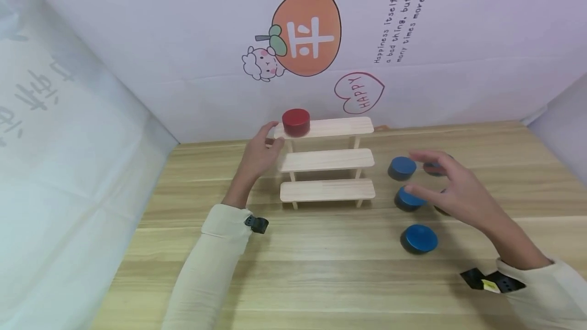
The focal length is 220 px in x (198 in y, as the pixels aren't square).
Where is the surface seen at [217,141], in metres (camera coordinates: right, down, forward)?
(-0.213, -0.078, 0.662)

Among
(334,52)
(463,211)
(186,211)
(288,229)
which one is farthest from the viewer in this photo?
(186,211)

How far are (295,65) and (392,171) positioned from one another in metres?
0.34

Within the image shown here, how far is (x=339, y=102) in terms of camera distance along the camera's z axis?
0.53 meters

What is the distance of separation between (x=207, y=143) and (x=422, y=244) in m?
0.60

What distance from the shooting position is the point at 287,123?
0.43 metres

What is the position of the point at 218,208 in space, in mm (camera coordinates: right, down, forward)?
(-115, 80, 359)

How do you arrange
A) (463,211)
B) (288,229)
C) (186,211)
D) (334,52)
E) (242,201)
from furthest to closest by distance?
(186,211), (288,229), (334,52), (242,201), (463,211)

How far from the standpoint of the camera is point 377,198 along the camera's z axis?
495mm

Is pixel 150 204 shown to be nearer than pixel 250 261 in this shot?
No

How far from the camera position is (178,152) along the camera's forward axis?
65.6cm

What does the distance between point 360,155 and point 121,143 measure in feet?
1.76

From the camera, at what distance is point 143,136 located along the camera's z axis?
572 millimetres

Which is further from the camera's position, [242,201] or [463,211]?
[242,201]

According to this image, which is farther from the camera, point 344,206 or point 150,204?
point 150,204

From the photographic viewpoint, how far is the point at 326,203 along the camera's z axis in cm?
50.5

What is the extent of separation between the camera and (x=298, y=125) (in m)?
0.42

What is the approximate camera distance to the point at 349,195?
45.2 cm

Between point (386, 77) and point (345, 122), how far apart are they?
0.768 feet

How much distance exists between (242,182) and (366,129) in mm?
266

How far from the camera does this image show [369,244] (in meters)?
0.44

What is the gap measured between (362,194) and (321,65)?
30.5cm

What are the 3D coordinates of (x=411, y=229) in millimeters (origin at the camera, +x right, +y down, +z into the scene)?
(233, 138, 412)
